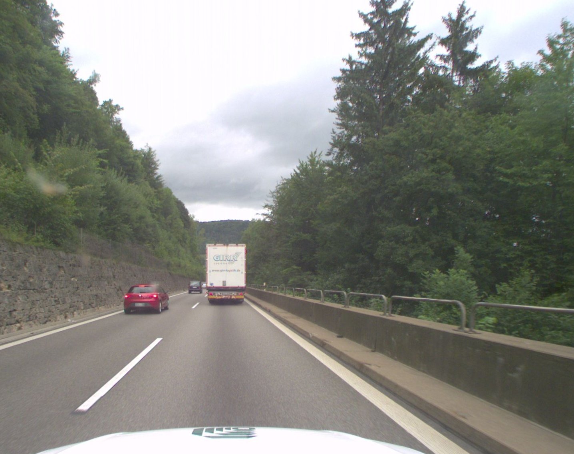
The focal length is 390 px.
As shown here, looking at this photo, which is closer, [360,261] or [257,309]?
[257,309]

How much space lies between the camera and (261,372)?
20.5 feet

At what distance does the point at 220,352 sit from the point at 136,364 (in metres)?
1.96

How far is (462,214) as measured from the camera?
20.4 m

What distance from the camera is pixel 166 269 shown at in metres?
47.1

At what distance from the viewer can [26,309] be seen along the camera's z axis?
435 inches

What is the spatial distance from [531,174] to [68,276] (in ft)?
66.0

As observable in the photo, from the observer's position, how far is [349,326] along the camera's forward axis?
947 centimetres

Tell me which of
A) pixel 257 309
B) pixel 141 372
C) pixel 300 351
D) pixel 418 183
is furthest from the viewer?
pixel 257 309

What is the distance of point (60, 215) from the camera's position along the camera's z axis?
1540 centimetres

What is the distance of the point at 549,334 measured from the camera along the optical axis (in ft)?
42.4

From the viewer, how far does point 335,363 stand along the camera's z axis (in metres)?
7.20

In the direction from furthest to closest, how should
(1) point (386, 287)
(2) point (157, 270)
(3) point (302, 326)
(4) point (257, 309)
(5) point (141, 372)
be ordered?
(2) point (157, 270) > (1) point (386, 287) > (4) point (257, 309) > (3) point (302, 326) > (5) point (141, 372)

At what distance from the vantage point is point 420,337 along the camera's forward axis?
6.26 m

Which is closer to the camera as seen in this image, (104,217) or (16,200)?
(16,200)

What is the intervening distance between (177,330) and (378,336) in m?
6.52

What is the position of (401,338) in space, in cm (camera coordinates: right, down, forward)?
(187, 189, 684)

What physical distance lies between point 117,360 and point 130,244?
98.7 feet

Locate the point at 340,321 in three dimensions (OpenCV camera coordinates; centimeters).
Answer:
(128, 242, 1020)

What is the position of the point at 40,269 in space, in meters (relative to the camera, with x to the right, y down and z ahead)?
(-9.14, 1.45, 12.90)

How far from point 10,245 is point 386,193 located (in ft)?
64.0

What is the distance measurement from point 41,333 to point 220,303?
1619cm
